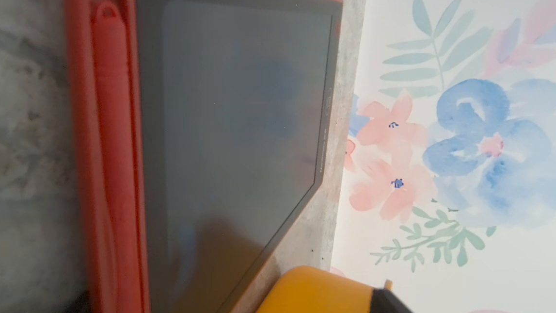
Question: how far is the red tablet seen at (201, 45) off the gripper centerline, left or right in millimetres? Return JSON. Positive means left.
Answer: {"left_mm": 12}

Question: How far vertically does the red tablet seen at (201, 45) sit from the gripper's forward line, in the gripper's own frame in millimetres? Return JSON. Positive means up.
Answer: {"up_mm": 60}

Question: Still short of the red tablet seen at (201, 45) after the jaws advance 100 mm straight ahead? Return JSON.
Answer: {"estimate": false}

